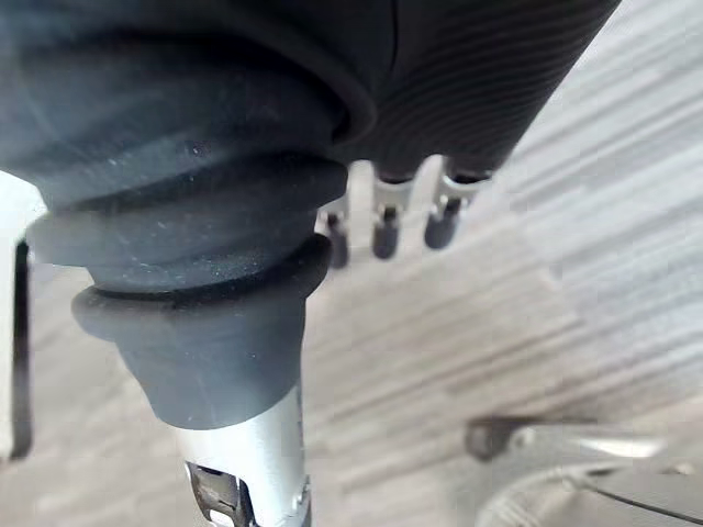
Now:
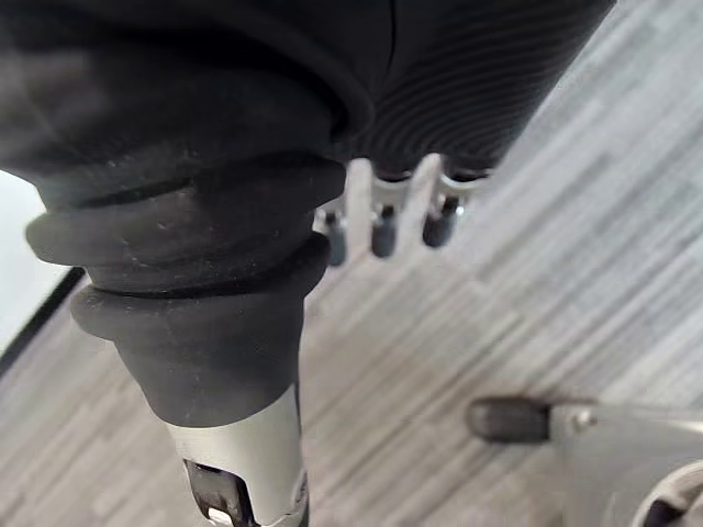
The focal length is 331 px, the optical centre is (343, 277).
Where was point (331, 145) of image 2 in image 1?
on the gripper
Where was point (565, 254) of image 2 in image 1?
[683, 269]
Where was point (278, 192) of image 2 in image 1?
on the gripper
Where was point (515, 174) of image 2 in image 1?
[666, 168]
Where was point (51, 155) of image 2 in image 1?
on the gripper
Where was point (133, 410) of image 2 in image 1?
hidden
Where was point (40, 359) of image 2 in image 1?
hidden
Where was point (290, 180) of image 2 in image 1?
on the gripper
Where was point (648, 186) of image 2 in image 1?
out of view
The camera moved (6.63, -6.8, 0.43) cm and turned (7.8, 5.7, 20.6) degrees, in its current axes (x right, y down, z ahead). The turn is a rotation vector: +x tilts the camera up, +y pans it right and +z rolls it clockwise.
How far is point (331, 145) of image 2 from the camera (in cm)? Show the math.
In image 1: it moves with the camera, so can't triangulate
Depth by eye ≈ 7.2 cm
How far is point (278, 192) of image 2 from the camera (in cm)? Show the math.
In image 1: it moves with the camera, so can't triangulate
Depth by eye ≈ 6.2 cm
